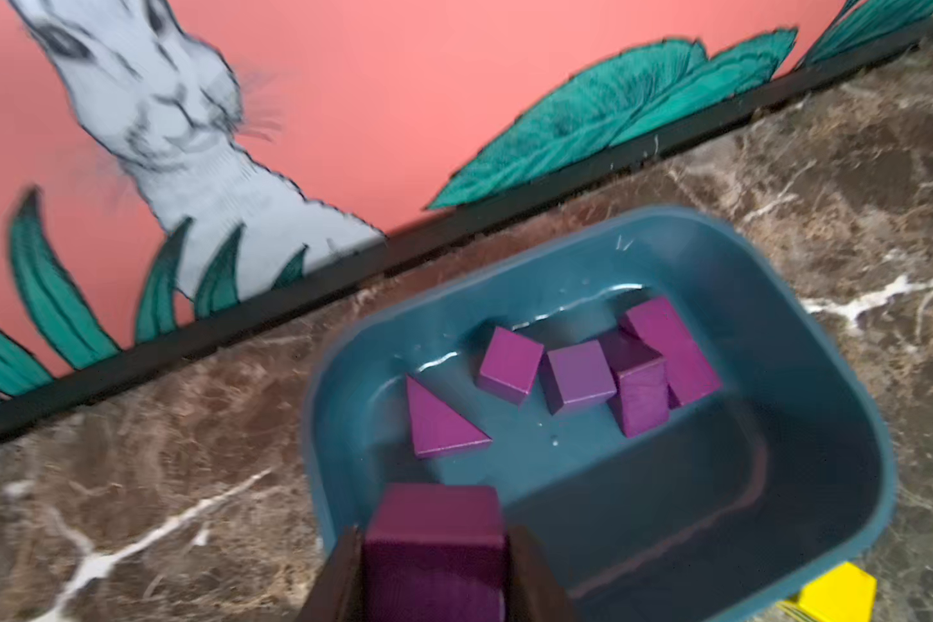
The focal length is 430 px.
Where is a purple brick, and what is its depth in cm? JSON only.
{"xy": [435, 537], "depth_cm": 8.0}
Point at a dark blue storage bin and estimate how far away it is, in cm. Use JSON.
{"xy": [687, 524], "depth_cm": 22.7}
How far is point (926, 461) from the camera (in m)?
0.24
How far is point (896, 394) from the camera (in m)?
0.26
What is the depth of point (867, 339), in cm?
27.0
